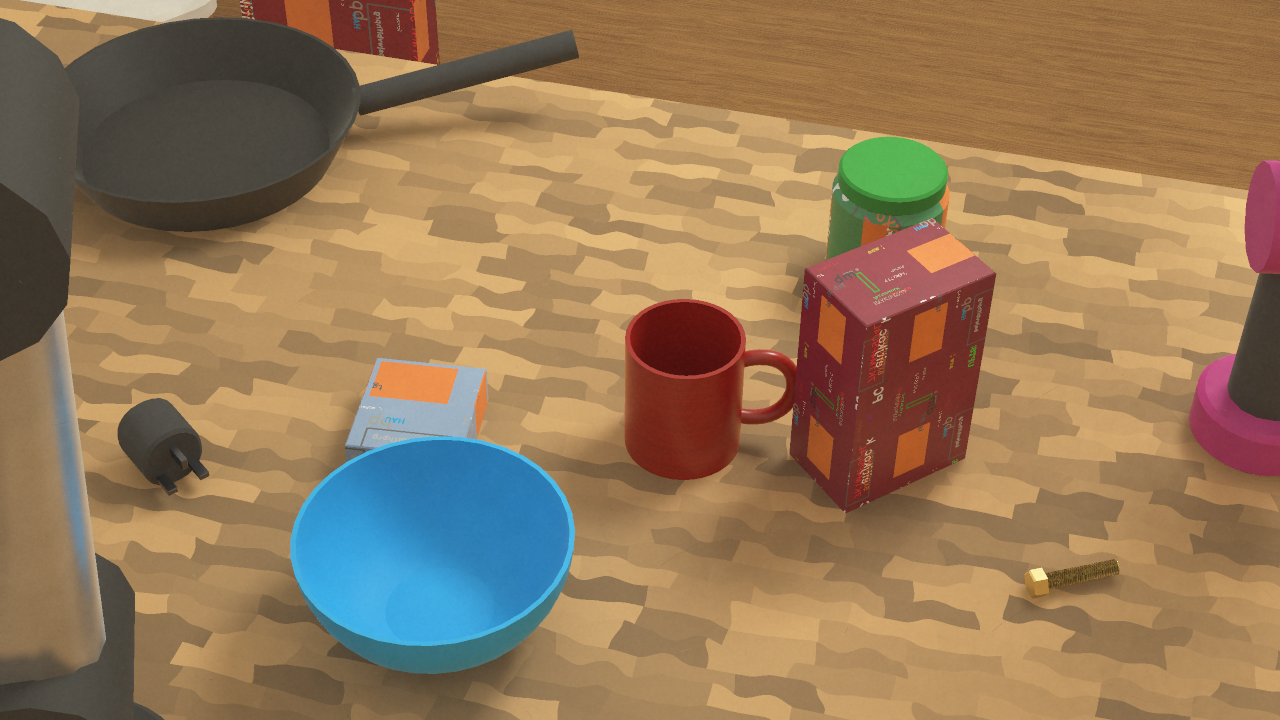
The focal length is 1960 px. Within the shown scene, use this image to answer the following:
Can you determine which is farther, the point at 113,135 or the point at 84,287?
the point at 113,135

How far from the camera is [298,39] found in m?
1.533

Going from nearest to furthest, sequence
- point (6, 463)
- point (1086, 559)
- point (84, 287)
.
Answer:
point (6, 463), point (1086, 559), point (84, 287)

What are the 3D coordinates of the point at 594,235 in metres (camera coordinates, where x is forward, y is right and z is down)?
(1.419, -0.033, -0.090)

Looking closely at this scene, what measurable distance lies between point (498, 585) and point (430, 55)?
1788mm

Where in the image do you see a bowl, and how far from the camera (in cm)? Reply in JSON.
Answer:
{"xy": [433, 552], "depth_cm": 118.0}

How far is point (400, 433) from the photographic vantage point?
122.3 centimetres

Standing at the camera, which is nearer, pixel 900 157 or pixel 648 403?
pixel 648 403

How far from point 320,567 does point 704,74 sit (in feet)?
6.363

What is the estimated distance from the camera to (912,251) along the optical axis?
1.161m

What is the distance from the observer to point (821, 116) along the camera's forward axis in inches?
113.84

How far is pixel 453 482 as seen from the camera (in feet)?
3.870

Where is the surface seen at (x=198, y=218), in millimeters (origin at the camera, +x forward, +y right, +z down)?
(1398, -315, -101)

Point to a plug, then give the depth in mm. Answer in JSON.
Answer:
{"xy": [161, 443], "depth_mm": 1202}

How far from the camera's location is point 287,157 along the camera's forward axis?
4.852 feet

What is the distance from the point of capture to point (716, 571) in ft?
3.869

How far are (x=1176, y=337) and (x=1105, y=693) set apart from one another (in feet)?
1.061

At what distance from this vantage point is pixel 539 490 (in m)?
1.153

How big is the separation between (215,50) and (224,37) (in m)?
0.013
